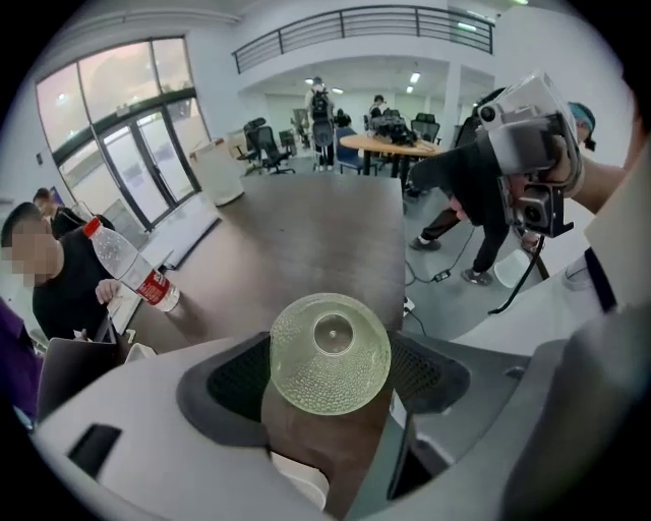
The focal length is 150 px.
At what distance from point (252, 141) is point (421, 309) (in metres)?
3.16

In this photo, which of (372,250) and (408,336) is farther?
(372,250)

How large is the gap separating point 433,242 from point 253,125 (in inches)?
115.92

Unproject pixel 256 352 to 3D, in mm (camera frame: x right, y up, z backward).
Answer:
(-41, -56, -77)

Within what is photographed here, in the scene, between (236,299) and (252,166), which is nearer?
(236,299)

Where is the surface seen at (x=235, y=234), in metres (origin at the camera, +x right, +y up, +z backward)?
(-0.239, 0.060, -0.362)

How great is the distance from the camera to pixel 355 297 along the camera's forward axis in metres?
0.23

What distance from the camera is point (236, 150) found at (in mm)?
2924

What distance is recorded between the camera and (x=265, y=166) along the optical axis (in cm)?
232.3

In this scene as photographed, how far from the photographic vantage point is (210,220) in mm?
406

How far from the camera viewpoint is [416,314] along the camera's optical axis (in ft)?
2.97

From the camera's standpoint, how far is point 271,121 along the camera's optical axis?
12.401 ft

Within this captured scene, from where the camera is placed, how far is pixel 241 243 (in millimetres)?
336

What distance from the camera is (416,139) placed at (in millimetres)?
1069

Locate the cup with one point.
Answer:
[331, 353]

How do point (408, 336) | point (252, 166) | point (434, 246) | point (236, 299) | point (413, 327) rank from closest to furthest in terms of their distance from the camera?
point (408, 336)
point (236, 299)
point (413, 327)
point (434, 246)
point (252, 166)

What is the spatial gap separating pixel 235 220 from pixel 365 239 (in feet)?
1.22

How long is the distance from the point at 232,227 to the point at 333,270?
1.052ft
